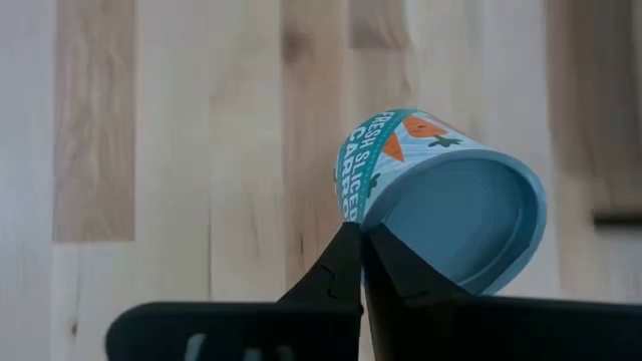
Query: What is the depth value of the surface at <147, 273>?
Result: Approx. 7.2 inches
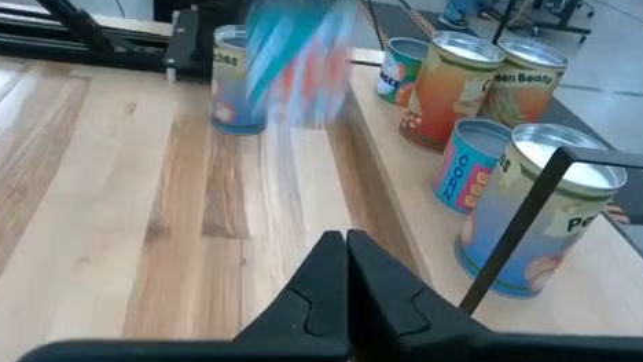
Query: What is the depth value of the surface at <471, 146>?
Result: Approx. 14.1 inches
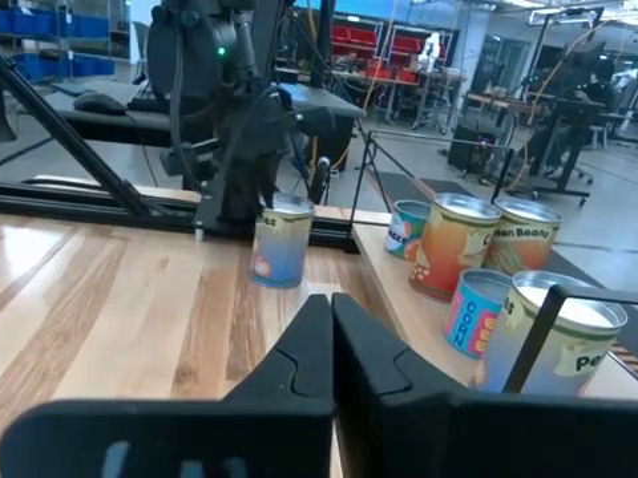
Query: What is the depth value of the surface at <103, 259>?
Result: Approx. 20.1 inches
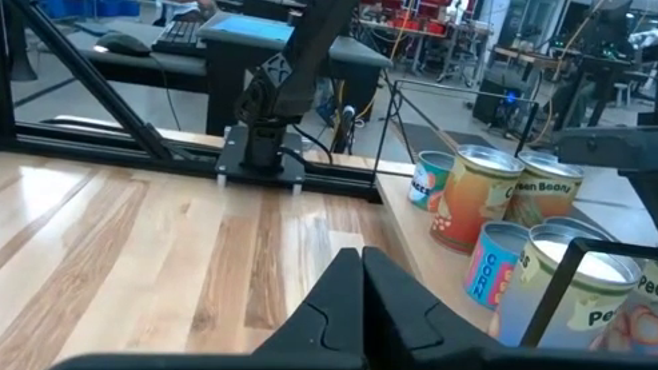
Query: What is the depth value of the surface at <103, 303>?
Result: Approx. 14.2 inches
